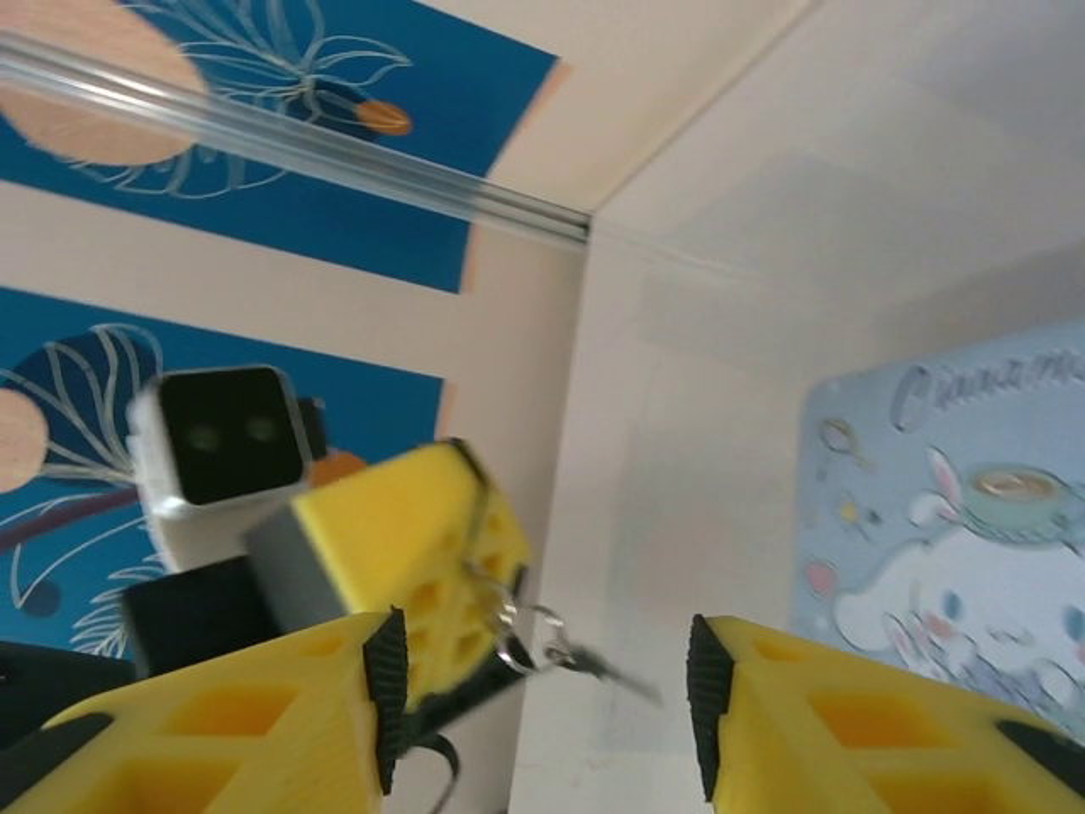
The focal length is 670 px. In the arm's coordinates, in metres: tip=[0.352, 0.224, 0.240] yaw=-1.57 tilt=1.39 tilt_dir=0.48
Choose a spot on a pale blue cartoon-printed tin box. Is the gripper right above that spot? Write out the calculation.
Pale blue cartoon-printed tin box: pixel (940, 512)
Going straight down, the gripper lands: right of the image
Offset right in the image ~ -0.043 m
Offset up in the image ~ 0.066 m
Image right, in the arm's axes = (cos(yaw), sin(yaw)) = (cos(-1.57), sin(-1.57)) = (0.001, -1.000)
Image up, in the arm's axes = (-sin(yaw), cos(yaw)) = (1.000, 0.001)
Move = offset right * image right + offset up * image up = -0.043 * (0.001, -1.000) + 0.066 * (1.000, 0.001) = (0.066, 0.043) m
Goal = tip + move = (0.352, 0.224) + (0.066, 0.043) = (0.418, 0.267) m
Distance to move = sqrt(0.066**2 + 0.043**2) = 0.079 m
Lined up (within 0.02 m)? 0.079 >= 0.02, so no
